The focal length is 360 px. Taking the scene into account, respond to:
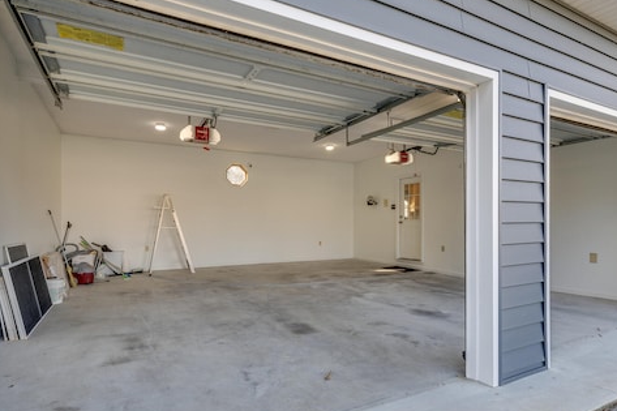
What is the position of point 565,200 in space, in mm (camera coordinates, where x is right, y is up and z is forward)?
(3838, 65, 5381)

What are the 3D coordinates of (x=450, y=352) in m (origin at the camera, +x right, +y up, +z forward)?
(1.10, -1.15, 2.72)

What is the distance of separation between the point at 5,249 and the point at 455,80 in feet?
13.5

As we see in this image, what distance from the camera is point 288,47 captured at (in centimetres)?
183

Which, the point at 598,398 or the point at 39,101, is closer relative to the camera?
the point at 598,398

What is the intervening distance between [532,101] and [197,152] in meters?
6.62

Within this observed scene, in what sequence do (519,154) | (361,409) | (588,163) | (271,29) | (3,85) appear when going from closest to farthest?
(271,29) < (361,409) < (519,154) < (3,85) < (588,163)

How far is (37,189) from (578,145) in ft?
24.7

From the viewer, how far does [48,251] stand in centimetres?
536

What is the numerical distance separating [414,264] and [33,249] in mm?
6564

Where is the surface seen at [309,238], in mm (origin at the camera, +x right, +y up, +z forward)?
(34, -850, 9144)

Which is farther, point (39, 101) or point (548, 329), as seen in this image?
point (39, 101)

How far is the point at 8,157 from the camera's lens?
3568mm

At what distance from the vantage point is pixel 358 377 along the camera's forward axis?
7.61 ft

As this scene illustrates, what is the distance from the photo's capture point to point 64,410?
1911 mm

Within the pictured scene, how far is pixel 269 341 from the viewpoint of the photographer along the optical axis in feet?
10.1

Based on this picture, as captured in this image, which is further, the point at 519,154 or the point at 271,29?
the point at 519,154

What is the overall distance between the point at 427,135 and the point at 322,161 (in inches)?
157

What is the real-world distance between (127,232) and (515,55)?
6.98m

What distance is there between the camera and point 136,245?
716cm

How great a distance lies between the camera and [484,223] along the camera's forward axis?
2.20 metres

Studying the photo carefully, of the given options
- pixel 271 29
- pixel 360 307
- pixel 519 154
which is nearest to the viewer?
pixel 271 29

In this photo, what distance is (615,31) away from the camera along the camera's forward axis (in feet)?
9.52
